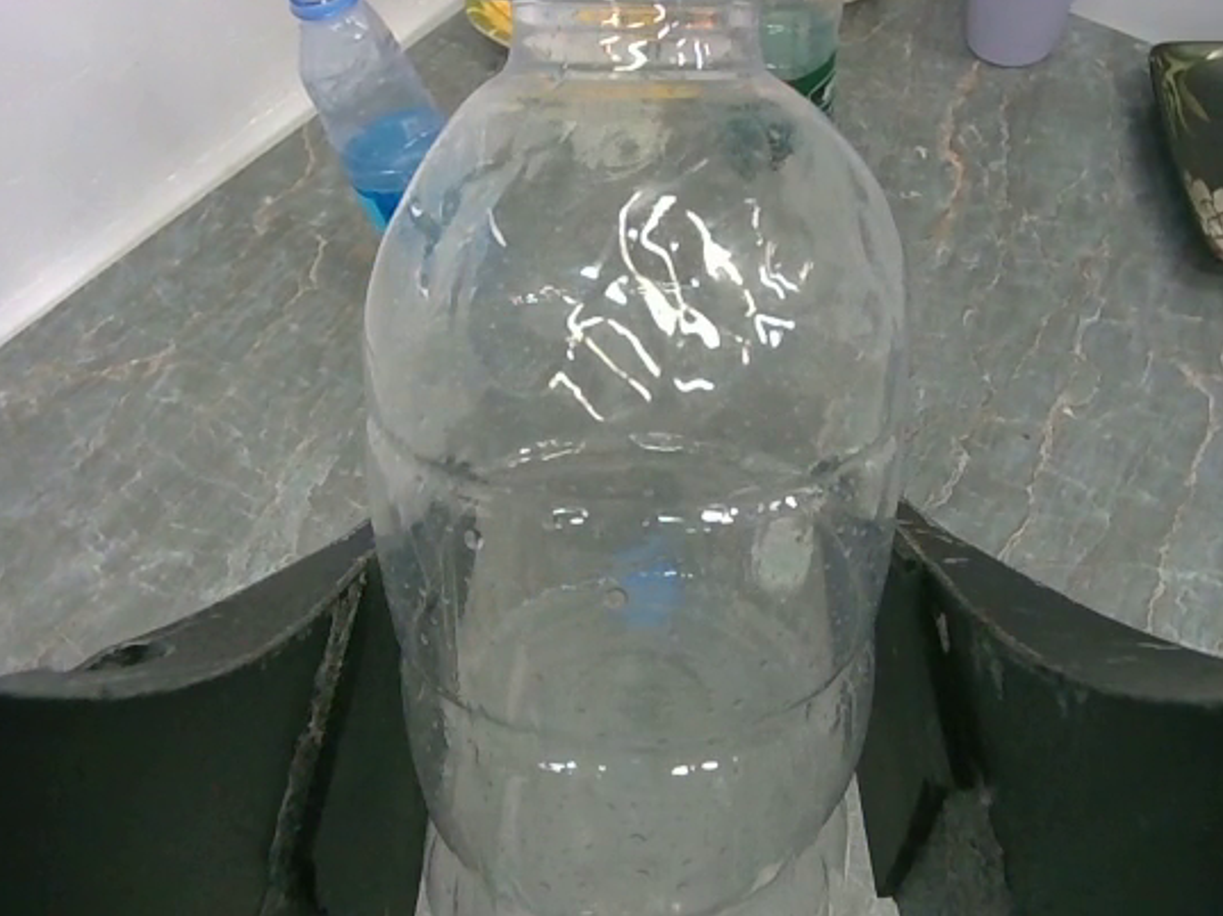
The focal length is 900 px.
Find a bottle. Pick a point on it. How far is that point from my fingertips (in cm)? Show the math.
Where the fingertips would meet: pixel (652, 486), depth ≈ 14.9 cm
Bottle: pixel (383, 121), depth ≈ 43.8 cm
Forward = object depth − fingertip depth = 43.8 − 14.9 = 28.9 cm
Right of the fingertips ≈ -13.6 cm
Down from the fingertips ≈ -14.3 cm
Distance = √(forward² + right² + down²) = √(28.9² + (-13.6)² + (-14.3)²) = 35.0 cm
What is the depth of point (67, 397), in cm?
54.9
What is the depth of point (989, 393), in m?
0.491
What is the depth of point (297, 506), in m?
0.493
